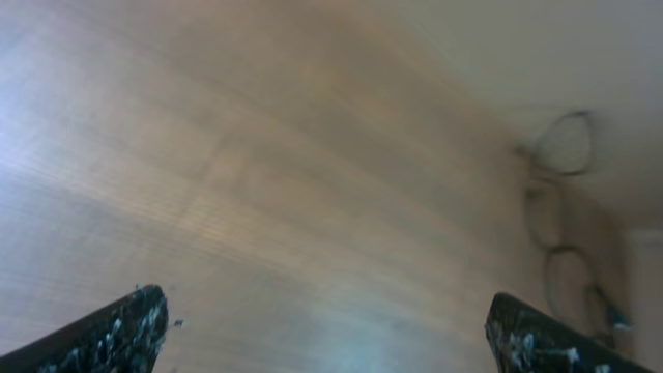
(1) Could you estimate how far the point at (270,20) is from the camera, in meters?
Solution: 0.388 meters
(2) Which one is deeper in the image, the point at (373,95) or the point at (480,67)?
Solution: The point at (480,67)
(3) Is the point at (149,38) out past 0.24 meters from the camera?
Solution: Yes
